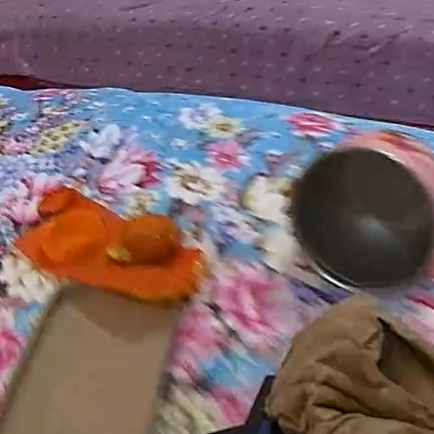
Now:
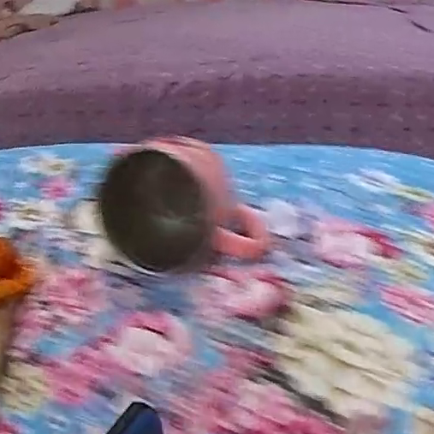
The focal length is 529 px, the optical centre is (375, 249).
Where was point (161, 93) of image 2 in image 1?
[324, 42]
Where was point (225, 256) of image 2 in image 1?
[433, 279]
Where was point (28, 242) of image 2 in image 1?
[191, 221]
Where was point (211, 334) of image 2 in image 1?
hidden
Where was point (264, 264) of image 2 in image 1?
out of view
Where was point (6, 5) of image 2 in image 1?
out of view
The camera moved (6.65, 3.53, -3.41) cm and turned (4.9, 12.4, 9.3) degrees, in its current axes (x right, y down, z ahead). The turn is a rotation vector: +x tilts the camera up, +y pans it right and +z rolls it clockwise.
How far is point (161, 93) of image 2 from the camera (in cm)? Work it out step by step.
In image 1: (324, 42)
Lens distortion: too large to triangulate
Depth ≈ 91.0 cm
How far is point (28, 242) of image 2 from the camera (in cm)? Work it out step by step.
In image 1: (191, 221)
Lens distortion: too large to triangulate
Depth ≈ 30.6 cm
